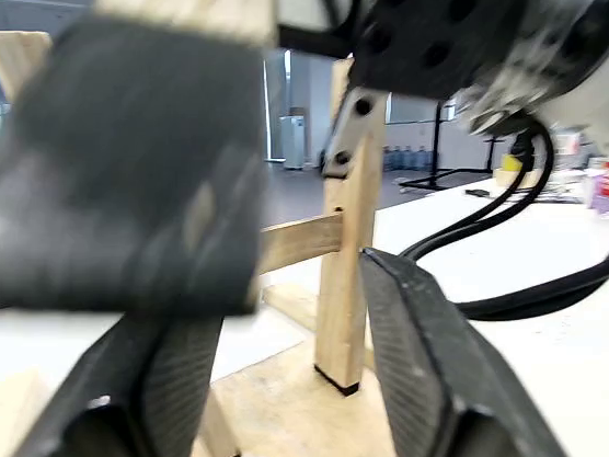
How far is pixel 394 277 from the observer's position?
7.2cm

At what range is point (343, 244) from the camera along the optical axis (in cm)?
21.5

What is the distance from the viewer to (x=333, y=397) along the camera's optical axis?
0.760 feet

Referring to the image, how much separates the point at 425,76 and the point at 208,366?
0.347 ft

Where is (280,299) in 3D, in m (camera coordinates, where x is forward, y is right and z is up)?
(0.373, -0.027, -0.081)

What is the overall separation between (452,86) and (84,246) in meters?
0.12

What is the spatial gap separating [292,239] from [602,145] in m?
0.15

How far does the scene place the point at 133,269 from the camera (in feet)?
0.16

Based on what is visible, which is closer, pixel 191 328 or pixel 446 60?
pixel 191 328

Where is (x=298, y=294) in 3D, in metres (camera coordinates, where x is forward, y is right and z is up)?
(0.397, -0.007, -0.080)

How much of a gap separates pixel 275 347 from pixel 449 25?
280 mm

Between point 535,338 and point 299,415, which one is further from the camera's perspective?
point 535,338

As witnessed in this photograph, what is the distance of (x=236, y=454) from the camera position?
188mm

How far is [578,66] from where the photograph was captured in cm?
11.2

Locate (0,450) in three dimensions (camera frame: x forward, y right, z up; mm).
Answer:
(189, -182, -133)

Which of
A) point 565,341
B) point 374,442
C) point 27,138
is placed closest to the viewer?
point 27,138

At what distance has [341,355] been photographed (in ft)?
0.79

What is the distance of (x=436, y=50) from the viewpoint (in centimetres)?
10.1

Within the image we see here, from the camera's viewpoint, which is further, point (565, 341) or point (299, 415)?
point (565, 341)

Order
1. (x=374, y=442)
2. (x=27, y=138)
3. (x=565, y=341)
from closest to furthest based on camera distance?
(x=27, y=138) → (x=374, y=442) → (x=565, y=341)

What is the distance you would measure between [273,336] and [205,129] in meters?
0.29

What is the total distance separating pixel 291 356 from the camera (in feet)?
0.89

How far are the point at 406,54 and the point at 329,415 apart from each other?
0.21 metres
